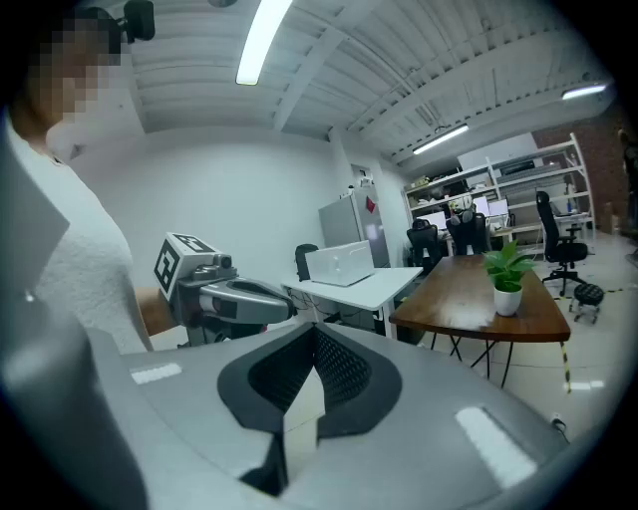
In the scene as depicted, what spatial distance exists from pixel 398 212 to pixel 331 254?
9.097ft

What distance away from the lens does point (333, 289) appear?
985 millimetres

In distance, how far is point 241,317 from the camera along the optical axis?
0.493ft

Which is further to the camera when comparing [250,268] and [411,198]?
[411,198]

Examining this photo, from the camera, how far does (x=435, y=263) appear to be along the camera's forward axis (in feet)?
7.127

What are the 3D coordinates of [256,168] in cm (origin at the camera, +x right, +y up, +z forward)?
(-71.1, 99.2, 158.9)

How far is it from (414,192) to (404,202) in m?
0.340

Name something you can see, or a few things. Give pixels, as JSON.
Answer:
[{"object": "plant", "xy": [507, 279]}]

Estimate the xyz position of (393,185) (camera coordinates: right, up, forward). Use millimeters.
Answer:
(1740, 1529, 3079)

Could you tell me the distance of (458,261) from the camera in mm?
871

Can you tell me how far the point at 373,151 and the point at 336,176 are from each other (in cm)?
114.6

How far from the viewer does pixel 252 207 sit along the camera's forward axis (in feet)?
5.038

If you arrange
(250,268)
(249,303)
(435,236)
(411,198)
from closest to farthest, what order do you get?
(249,303) < (250,268) < (435,236) < (411,198)

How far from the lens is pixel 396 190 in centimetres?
311.8

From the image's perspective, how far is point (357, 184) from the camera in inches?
83.33

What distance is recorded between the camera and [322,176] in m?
2.077

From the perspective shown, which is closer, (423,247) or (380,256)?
(380,256)

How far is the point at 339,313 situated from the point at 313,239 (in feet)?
3.397
